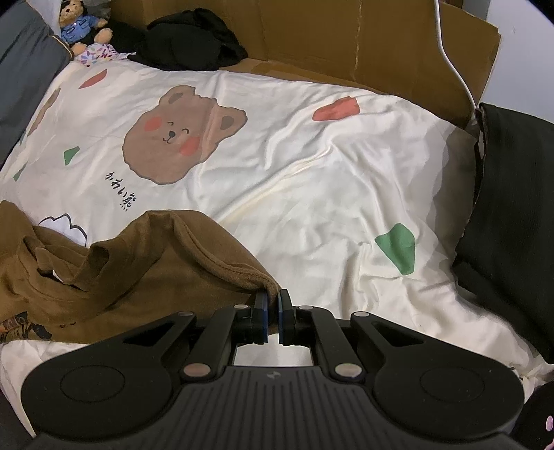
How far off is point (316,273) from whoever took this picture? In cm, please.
24.7 cm
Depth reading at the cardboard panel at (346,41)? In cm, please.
36.7 cm
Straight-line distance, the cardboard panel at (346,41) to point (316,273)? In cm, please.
42.3 cm
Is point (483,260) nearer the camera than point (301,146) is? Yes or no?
Yes
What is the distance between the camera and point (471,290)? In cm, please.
20.2 cm
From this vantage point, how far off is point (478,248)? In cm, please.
19.2 cm
